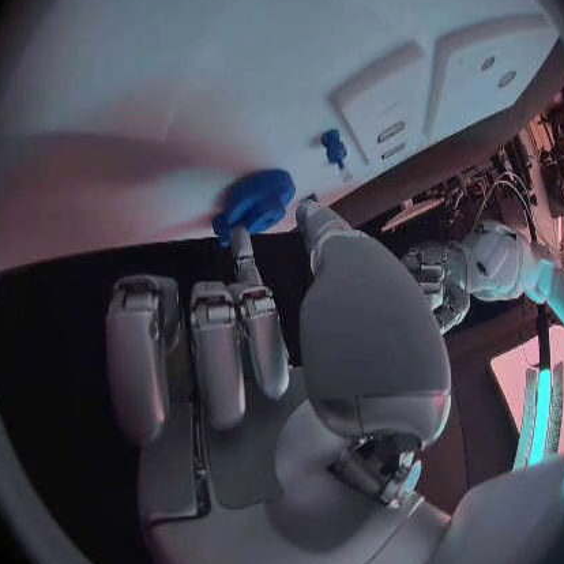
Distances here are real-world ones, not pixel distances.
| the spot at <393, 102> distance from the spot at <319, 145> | 5.6 centimeters |
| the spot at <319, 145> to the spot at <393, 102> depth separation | 3.9 centimeters |
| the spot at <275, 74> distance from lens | 5.5 centimeters |
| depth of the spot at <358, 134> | 10.2 centimeters |
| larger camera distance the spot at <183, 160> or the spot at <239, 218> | The spot at <239, 218> |
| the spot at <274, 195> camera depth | 13.2 centimeters |
